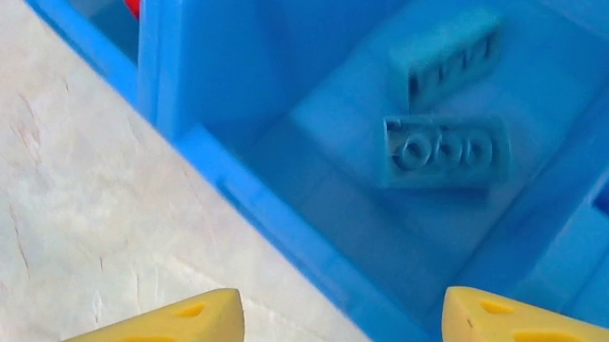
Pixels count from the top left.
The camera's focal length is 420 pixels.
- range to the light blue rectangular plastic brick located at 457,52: 230 mm.
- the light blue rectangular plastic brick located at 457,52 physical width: 39 mm.
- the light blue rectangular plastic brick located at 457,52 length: 71 mm.
